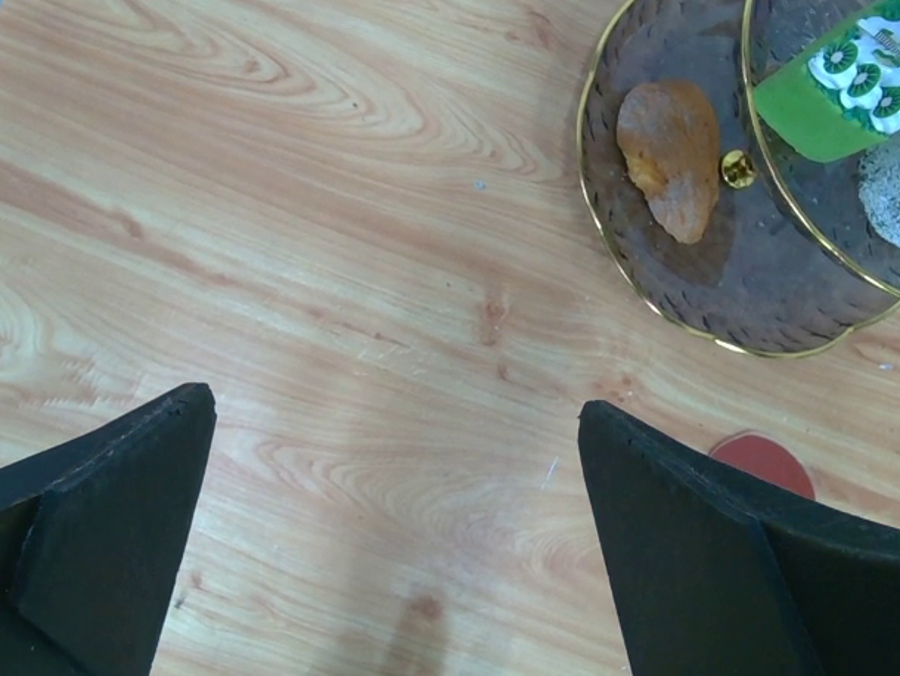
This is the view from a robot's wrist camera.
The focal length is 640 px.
depth from camera, the bottom tier at <753, 288> vs the green cake at <831, 101>: farther
Which way the brown pastry at <666, 118> moves to reach the green cake at <831, 101>, left or right in the image: right.
Considering only the image's vertical axis, the way the bottom tier at <753, 288> lies from the brown pastry at <666, 118> is down.
the brown pastry at <666, 118> is the destination; in depth from the camera, the green cake at <831, 101> goes farther
Sliding the bottom tier at <753, 288> over to the green cake at <831, 101> would move it in the image in this vertical direction: up.
